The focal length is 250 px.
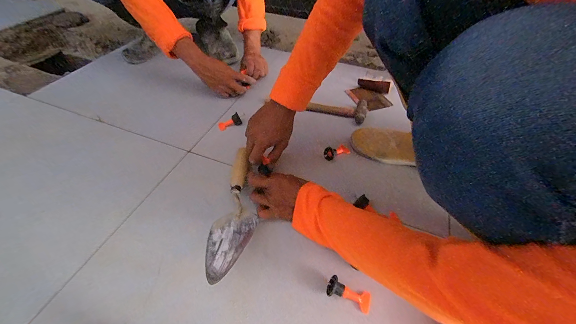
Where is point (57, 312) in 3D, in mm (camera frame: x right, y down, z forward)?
(-352, 230, 376)

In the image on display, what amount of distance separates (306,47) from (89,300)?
55.7 cm

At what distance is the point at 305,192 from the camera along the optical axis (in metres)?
0.454

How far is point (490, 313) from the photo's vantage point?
18.3 centimetres

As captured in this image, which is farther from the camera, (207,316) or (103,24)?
(103,24)

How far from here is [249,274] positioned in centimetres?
42.4

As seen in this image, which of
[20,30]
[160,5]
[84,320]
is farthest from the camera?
[20,30]

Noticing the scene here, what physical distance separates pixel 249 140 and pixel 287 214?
163 millimetres

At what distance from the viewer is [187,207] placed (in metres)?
0.522

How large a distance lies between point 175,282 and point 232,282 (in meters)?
0.096

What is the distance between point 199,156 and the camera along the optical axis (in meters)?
0.605

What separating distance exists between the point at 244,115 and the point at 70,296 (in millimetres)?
514

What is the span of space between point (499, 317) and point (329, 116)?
573 millimetres

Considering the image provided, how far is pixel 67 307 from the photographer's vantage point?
1.254ft

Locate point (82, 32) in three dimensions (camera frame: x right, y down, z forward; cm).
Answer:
(-97.2, -61.0, 116.7)

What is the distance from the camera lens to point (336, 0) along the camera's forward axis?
40.2cm

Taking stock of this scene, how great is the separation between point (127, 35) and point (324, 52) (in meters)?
1.233

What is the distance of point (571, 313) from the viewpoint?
144 millimetres

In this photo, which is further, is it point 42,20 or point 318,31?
point 42,20

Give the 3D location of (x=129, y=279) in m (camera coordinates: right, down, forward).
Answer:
(-0.269, 0.199, 0.419)

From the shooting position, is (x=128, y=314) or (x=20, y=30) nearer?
(x=128, y=314)

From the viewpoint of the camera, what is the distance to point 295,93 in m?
0.487

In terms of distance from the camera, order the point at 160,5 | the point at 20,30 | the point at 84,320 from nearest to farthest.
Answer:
1. the point at 84,320
2. the point at 160,5
3. the point at 20,30
